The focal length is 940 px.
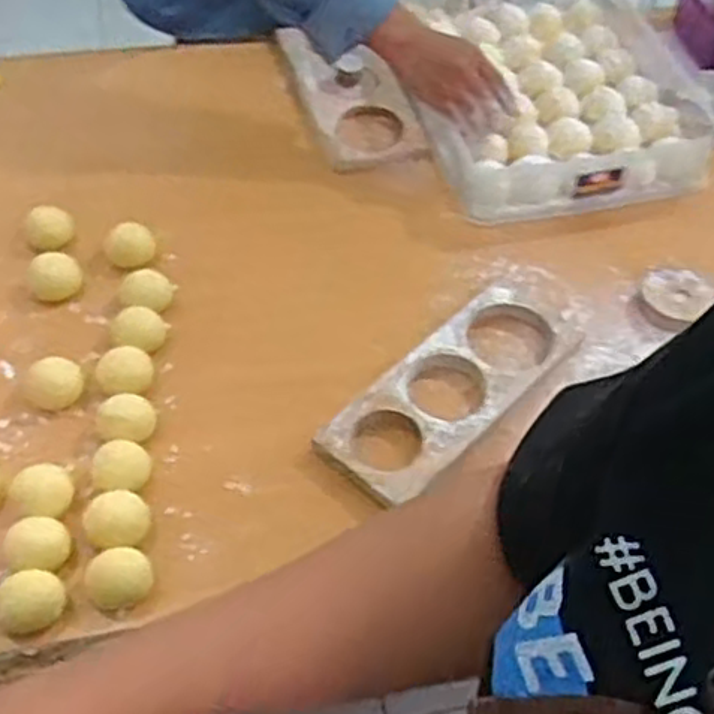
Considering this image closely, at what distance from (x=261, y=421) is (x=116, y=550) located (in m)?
0.164

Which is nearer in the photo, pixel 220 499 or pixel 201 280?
pixel 220 499

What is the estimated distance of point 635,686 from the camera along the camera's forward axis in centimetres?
24.6

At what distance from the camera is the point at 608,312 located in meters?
0.872

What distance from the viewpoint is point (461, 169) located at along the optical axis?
93.2 cm

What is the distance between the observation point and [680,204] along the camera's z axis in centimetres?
95.7

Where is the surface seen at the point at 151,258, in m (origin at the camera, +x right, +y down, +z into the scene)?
(-0.188, -0.091, 0.871)

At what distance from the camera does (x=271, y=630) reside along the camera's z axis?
1.405 ft

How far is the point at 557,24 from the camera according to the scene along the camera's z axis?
3.669ft

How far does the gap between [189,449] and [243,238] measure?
237 mm

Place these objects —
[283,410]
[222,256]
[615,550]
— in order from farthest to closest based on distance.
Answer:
[222,256]
[283,410]
[615,550]

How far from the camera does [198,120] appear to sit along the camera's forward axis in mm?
1007

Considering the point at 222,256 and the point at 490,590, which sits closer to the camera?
the point at 490,590

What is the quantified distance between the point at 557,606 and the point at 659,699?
0.036 meters

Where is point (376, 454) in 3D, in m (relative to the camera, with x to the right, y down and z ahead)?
(0.016, 0.079, 0.760)

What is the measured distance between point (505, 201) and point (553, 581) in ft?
2.317

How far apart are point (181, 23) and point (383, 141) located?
1.076 feet

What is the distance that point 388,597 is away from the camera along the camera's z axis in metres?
0.438

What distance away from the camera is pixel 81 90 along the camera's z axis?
3.257 feet

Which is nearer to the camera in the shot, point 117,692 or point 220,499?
point 117,692

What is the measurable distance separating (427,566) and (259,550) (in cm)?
30.1

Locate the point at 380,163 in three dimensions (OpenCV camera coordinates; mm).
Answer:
(25, -202, 984)

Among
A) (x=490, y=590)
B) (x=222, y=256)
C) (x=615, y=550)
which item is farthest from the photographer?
(x=222, y=256)
